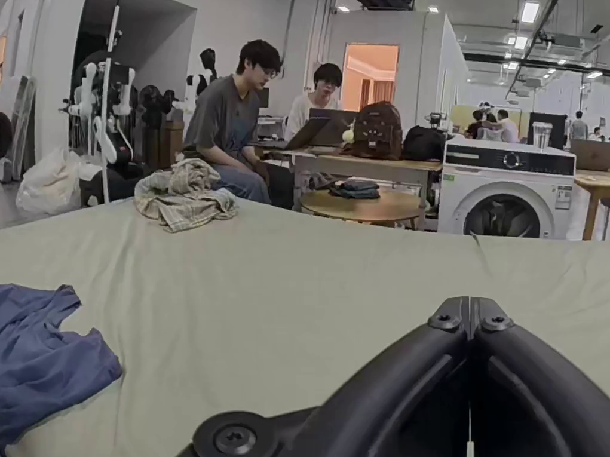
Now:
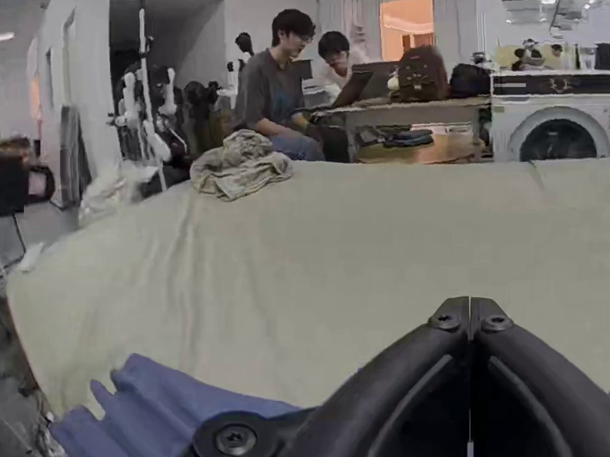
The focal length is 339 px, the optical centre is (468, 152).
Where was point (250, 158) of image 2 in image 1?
[196, 190]
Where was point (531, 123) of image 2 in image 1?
[479, 195]
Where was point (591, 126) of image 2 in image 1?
[537, 204]
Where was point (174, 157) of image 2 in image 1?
[120, 161]
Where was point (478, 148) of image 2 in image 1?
[423, 210]
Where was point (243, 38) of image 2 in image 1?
[208, 54]
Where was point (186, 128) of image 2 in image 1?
[136, 133]
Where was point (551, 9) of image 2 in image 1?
[511, 74]
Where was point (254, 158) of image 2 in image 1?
[201, 190]
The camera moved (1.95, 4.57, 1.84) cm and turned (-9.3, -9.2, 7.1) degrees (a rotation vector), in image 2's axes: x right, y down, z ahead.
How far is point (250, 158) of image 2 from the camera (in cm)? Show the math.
In image 1: (196, 190)
Lens distortion: too large to triangulate
Estimated depth ≈ 101.6 cm
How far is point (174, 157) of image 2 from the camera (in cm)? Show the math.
In image 1: (120, 161)
Lens distortion: too large to triangulate
Estimated depth ≈ 223.1 cm
